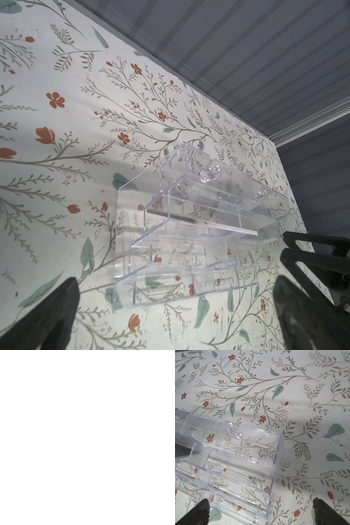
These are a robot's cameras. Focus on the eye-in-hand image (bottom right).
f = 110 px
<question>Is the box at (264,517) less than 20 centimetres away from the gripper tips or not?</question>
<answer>Yes</answer>
